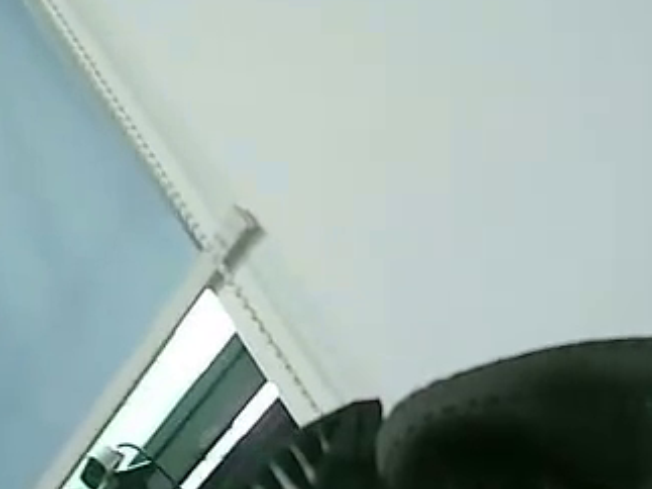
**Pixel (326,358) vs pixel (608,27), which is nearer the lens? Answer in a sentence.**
Between pixel (326,358) and pixel (608,27), the one that comes first in depth is pixel (608,27).

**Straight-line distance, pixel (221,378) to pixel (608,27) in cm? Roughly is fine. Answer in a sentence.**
Going straight from pixel (221,378) to pixel (608,27) covers 56 cm.

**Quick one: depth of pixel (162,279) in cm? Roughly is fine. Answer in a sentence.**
The range from the camera to pixel (162,279) is 88 cm.

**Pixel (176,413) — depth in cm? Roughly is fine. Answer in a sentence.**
In camera coordinates, pixel (176,413) has a depth of 99 cm.

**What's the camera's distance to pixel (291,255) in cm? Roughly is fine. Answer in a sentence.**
In this image, the depth of pixel (291,255) is roughly 74 cm.

